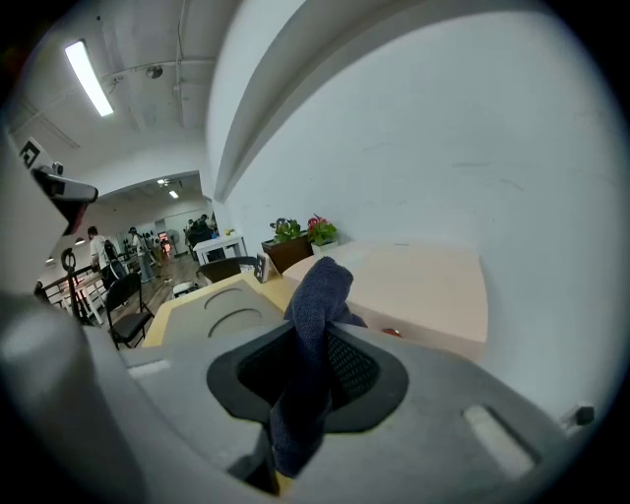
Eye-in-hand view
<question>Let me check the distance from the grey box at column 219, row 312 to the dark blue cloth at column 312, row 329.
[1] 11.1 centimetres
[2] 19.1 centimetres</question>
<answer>[2] 19.1 centimetres</answer>
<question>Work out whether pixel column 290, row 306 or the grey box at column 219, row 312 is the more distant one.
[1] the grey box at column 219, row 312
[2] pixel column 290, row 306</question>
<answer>[1] the grey box at column 219, row 312</answer>
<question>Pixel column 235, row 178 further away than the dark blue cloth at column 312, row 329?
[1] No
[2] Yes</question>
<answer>[2] Yes</answer>
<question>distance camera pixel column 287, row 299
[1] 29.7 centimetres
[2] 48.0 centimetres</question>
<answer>[1] 29.7 centimetres</answer>
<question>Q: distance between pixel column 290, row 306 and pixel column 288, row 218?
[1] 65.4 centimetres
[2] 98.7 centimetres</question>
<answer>[1] 65.4 centimetres</answer>
